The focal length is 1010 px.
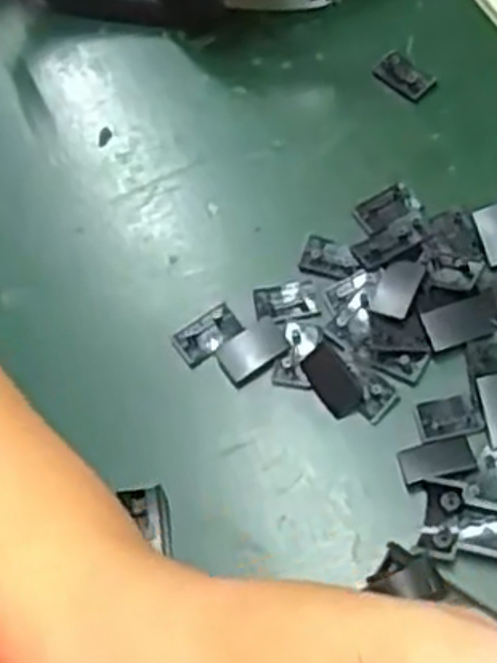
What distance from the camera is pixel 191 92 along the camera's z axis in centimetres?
44.6

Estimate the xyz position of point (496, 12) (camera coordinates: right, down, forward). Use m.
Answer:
(0.114, -0.147, 0.447)

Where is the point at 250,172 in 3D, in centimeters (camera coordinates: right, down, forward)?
(0.1, -6.7, 42.2)

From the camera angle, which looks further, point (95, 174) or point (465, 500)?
point (95, 174)

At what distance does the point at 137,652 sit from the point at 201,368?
186 mm

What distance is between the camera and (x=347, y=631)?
196 mm

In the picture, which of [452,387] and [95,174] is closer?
[452,387]

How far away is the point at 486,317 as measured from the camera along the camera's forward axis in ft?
1.222

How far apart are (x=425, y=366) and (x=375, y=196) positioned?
0.077 meters

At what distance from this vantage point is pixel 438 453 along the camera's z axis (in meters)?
0.358

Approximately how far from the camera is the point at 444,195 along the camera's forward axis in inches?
15.85

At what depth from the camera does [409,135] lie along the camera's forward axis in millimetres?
416

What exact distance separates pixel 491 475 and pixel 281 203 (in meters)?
0.139

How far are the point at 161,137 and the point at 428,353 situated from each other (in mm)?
154

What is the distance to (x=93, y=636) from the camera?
21.6 centimetres

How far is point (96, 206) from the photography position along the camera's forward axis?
424 millimetres

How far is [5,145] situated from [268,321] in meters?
0.164

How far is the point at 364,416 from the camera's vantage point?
37.0 cm

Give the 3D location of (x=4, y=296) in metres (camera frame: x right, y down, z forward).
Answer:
(-0.097, -0.015, 0.410)

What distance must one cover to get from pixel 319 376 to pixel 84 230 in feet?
0.392
